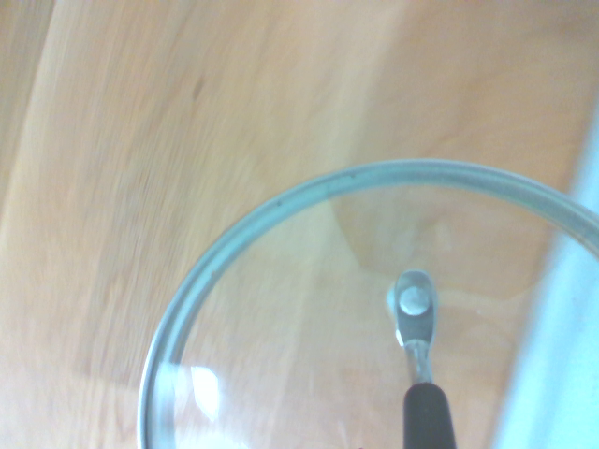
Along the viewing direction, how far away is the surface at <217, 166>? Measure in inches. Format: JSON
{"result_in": 10.6}

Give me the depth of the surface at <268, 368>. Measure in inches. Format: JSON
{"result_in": 10.6}

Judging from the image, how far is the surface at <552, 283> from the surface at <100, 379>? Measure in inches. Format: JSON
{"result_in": 8.5}

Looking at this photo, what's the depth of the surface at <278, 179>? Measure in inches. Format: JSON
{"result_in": 10.5}

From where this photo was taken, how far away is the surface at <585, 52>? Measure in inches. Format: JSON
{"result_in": 10.1}

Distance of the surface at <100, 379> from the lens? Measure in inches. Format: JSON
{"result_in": 10.9}

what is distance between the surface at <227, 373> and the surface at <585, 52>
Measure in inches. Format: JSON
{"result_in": 8.7}

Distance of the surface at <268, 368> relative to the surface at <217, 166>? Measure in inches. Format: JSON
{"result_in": 3.9}

